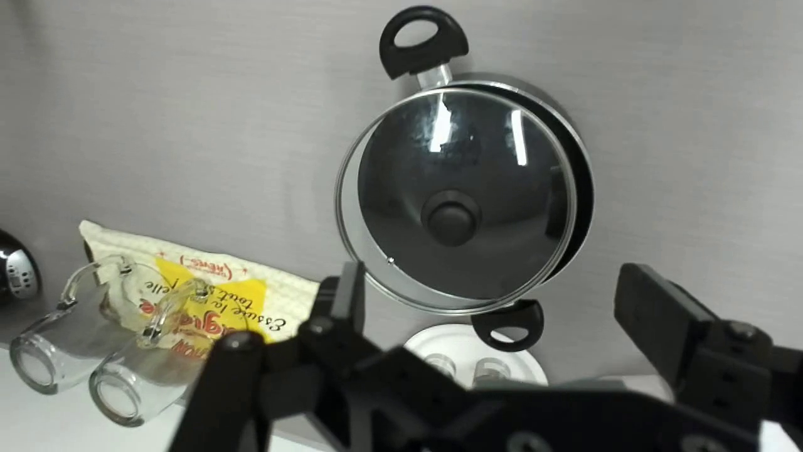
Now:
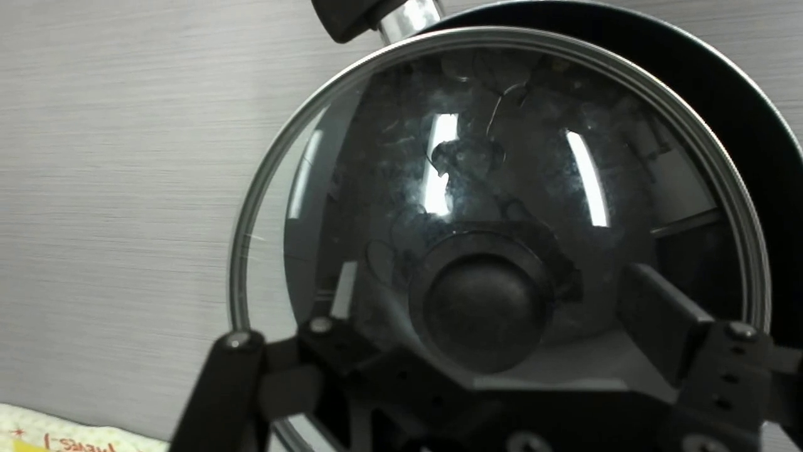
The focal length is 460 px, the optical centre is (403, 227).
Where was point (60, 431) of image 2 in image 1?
[192, 255]
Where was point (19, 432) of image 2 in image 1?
[162, 254]
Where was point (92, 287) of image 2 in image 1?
[209, 170]
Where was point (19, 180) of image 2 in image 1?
[152, 94]
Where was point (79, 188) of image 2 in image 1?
[199, 105]
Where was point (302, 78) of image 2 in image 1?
[361, 58]
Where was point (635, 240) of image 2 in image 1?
[526, 197]
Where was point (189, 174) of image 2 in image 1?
[281, 107]
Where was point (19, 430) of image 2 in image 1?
[162, 253]
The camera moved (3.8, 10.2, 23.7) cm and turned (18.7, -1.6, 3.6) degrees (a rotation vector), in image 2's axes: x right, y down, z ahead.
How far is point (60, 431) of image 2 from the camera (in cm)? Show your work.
Match in image 1: (192, 255)
Lens distortion: small
Without the rotation = (192, 255) rotated by (-18.7, 1.6, -3.6) degrees = (198, 427)
Parallax in x = 198 - 60 = 138 px
Pixels from centre = 198 - 403 = -205 px
Depth = (focal length * move right - pixels from centre * move ahead) / parallax = (460 * 3.8 - (-205) * 23.7) / 138 = (1748 - (-4858.5)) / 138 = 6606.5 / 138 = 47.9 cm
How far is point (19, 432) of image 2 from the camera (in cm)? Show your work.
Match in image 1: (162, 254)
Lens distortion: small
Without the rotation = (162, 254) rotated by (-18.7, 1.6, -3.6) degrees = (166, 428)
Parallax in x = 166 - 19 = 147 px
Pixels from centre = 166 - 403 = -237 px
Depth = (focal length * move right - pixels from centre * move ahead) / parallax = (460 * 3.8 - (-237) * 23.7) / 147 = (1748 - (-5616.9)) / 147 = 7364.9 / 147 = 50.1 cm
